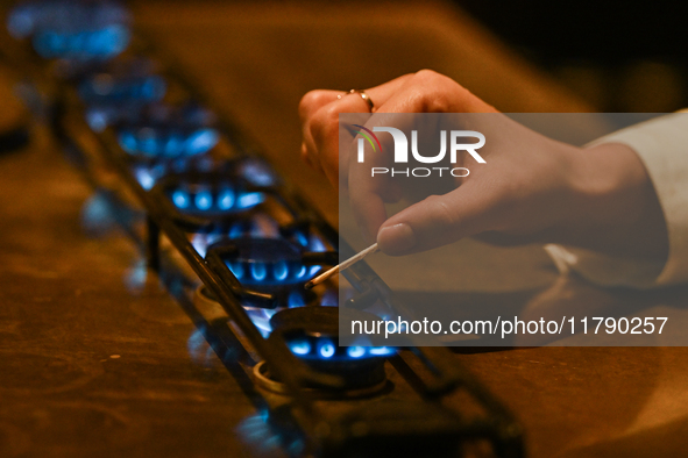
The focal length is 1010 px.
Can you estimate how far the matchstick at pixel (342, 266) is from the gas burner at pixel (326, 351)? Answer in a sentence. Answer: The real-world distance between the gas burner at pixel (326, 351) and the matchstick at pixel (342, 266) is approximately 6.6 cm.
Checking: how far is the surface at (8, 313) from the surface at (678, 127)? Answer in a sentence. Answer: Measured in 3D, the distance from the surface at (8, 313) to the surface at (678, 127) is 36.1 cm.
The matchstick at pixel (342, 266): more than 79 cm from the lens or not? Answer: no
If I'm looking through this camera, how far away is the gas burner at pixel (326, 351)? Answer in a sentence. Answer: The gas burner at pixel (326, 351) is at a depth of 42.1 cm.
quick check: the surface at (101, 373) or the surface at (678, 127) closer to cam? Answer in a sentence. Answer: Looking at the surface at (101, 373) and the surface at (678, 127), what sits nearer the lens is the surface at (101, 373).
How long would a straight line from the surface at (101, 373) to the surface at (22, 393) be? Answer in a sentence. Answer: The surface at (101, 373) and the surface at (22, 393) are 3.4 cm apart.
